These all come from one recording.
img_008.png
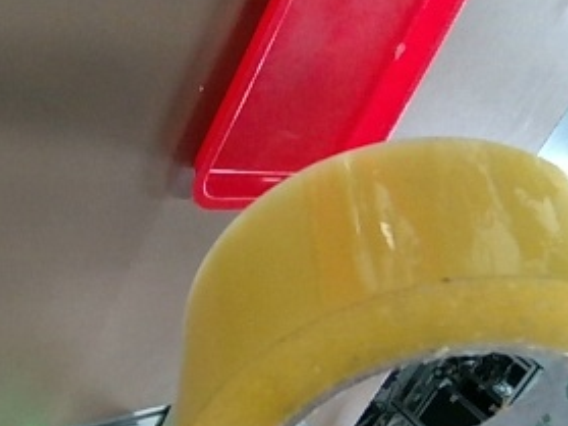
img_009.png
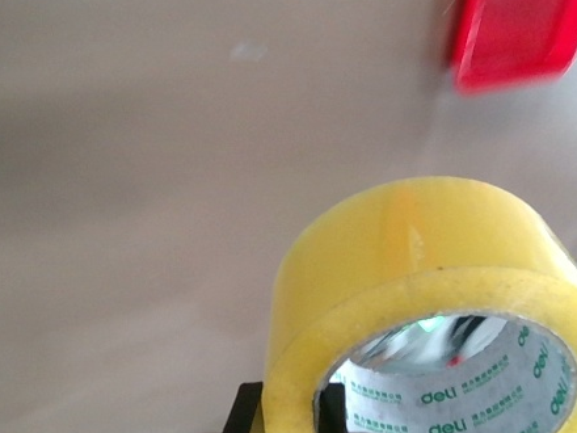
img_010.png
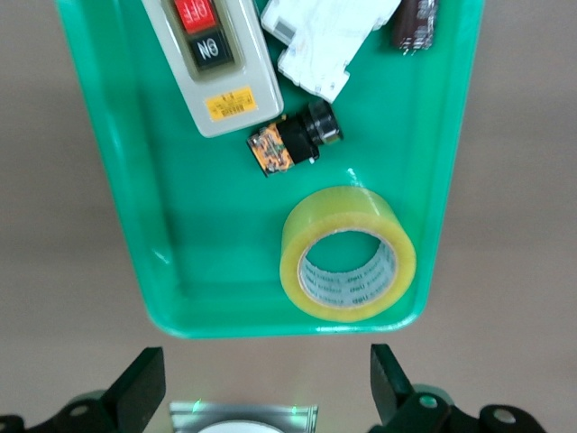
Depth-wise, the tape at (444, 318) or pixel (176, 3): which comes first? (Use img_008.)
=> the tape at (444, 318)
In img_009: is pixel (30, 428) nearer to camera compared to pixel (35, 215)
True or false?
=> false
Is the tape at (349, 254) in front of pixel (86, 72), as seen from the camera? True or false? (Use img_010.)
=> false
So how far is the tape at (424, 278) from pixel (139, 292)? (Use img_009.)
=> 52.4 centimeters
